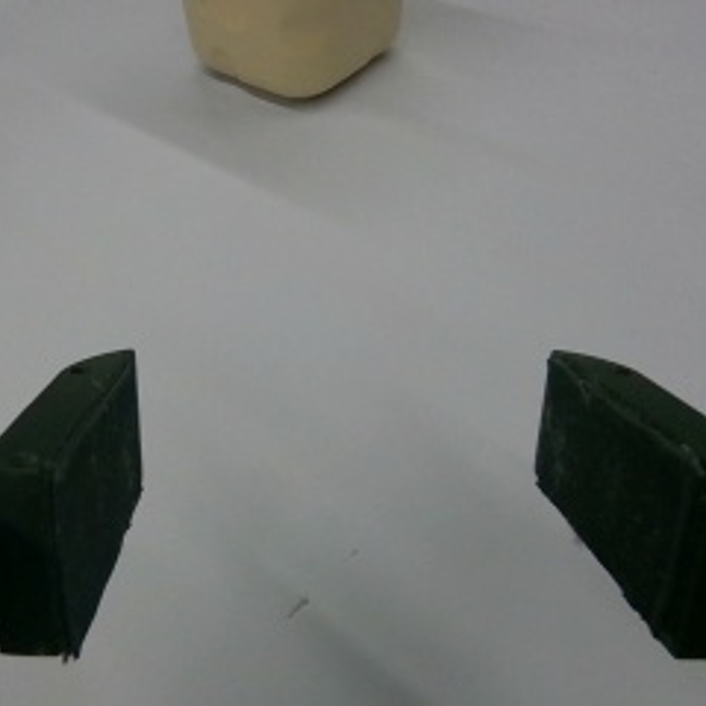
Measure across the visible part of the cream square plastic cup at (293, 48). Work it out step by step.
Physical size ~ 8.8 cm
Opposite edges: (195, 48), (386, 48)
Size in the image = 386 - 195 = 191 px
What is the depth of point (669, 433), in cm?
7.5
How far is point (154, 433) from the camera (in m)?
0.186
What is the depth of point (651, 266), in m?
0.210
